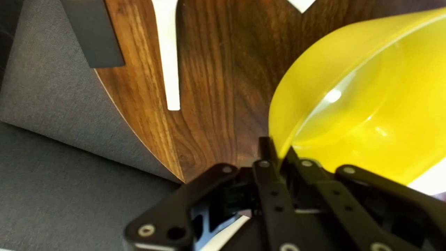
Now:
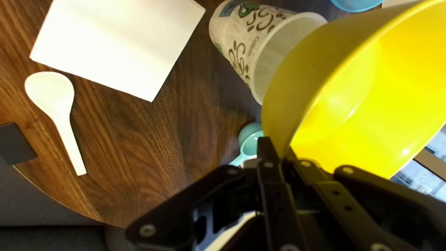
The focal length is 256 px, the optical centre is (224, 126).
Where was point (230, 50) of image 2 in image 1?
out of view
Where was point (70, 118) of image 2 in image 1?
[177, 11]
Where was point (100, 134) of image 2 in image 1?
[211, 52]
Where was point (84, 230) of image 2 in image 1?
[163, 182]
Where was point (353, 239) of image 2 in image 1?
on the gripper
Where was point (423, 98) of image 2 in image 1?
out of view
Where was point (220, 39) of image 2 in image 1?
out of view
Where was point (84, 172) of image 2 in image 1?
[177, 107]
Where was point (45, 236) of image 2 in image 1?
[132, 176]
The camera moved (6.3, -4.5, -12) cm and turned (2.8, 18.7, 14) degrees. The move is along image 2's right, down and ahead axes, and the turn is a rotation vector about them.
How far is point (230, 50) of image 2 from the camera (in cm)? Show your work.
Match in image 1: out of view, so can't triangulate
Estimated depth ~ 24.5 cm
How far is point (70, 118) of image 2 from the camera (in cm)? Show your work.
Match in image 1: (177, 11)
Lens distortion: small
With the camera's turn undone = (177, 11) rotated by (-2.8, -18.7, -14) degrees = (54, 38)
Shift in y = 38 - 118 = -80 px
Pixels from centre = 38 - 126 = -88 px
Depth = (focal length * move down - pixels from centre * move ahead) / shift = (256 * (-4.5) - (-88) * (-12)) / (-80) = (-1152 - 1056) / (-80) = -2208 / (-80) = 27.6 cm
